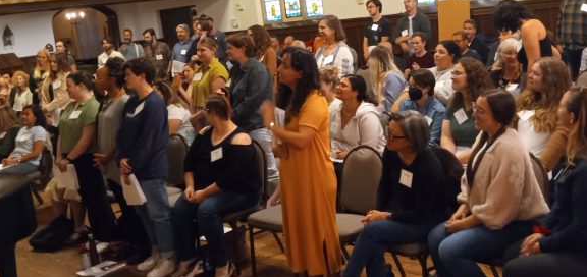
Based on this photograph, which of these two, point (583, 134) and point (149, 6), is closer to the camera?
point (583, 134)

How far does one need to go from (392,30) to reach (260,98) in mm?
7226

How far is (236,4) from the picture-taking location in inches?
609

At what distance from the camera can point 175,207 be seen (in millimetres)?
5099

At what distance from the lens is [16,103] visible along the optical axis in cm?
928

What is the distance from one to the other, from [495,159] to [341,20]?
10.3 metres

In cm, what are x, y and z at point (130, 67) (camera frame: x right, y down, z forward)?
(-107, -46, 497)

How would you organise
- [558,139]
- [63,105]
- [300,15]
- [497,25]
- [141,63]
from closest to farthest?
[558,139] < [141,63] < [497,25] < [63,105] < [300,15]

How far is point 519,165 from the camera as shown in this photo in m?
3.38

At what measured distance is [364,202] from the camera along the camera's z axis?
4430 millimetres

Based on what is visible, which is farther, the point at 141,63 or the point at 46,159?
the point at 46,159

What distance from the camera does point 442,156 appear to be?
12.8ft

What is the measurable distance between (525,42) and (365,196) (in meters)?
2.08

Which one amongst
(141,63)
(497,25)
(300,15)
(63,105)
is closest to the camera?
(141,63)

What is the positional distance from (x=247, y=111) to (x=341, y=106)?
2.67 feet

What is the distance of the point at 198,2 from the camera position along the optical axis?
632 inches

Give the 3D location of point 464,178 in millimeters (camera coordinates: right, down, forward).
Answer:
(842, 199, 3704)

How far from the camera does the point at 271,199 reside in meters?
4.96

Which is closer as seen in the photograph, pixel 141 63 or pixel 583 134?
pixel 583 134

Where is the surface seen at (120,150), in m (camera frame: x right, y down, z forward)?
(-1.17, 0.08, 5.14)

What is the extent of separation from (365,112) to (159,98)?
4.52ft

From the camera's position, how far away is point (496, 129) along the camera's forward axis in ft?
11.4

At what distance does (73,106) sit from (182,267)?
1.53m
